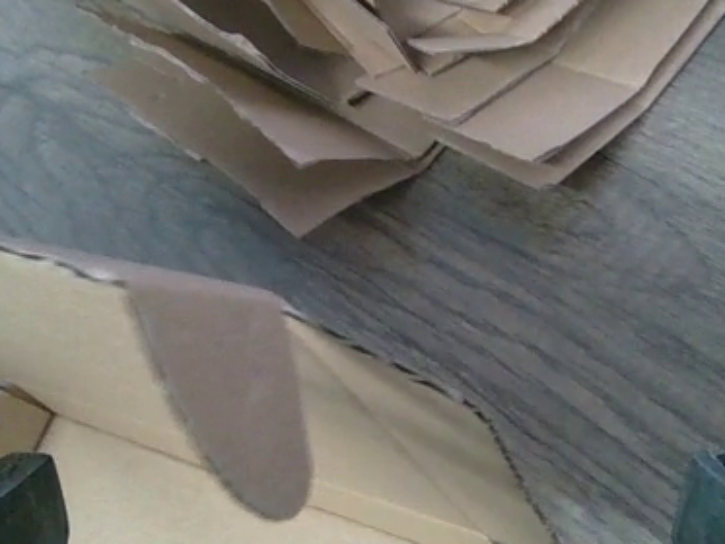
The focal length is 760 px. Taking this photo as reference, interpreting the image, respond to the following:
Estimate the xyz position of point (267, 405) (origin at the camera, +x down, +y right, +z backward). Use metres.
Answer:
(0.015, -0.011, -0.090)

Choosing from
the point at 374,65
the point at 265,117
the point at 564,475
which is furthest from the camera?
the point at 374,65

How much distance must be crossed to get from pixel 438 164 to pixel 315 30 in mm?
86

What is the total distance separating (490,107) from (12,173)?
268mm

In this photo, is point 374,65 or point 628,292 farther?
point 374,65

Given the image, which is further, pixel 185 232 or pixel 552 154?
pixel 185 232

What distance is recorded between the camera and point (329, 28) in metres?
0.33

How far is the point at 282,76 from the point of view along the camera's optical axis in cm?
29.1

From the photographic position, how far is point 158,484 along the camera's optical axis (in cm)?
28.2

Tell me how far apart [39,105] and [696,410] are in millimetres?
374

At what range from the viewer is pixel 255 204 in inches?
12.99

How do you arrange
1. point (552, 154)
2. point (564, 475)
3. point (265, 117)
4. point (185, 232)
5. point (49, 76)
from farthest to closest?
point (49, 76) > point (185, 232) > point (265, 117) > point (552, 154) > point (564, 475)

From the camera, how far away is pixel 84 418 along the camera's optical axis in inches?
11.84

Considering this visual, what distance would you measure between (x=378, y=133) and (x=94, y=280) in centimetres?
24.8

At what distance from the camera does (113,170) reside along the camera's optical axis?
37.7 cm

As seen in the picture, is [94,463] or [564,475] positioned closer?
[564,475]

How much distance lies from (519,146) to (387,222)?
0.06 meters

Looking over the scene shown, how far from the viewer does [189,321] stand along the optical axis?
8.0cm

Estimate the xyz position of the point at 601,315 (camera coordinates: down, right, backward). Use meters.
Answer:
(0.014, 0.078, -0.251)

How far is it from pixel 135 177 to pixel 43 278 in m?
0.30

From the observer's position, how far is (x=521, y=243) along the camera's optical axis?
27.4 cm

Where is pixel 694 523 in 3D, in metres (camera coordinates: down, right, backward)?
(0.033, 0.043, -0.101)

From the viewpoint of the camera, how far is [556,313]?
0.842 ft
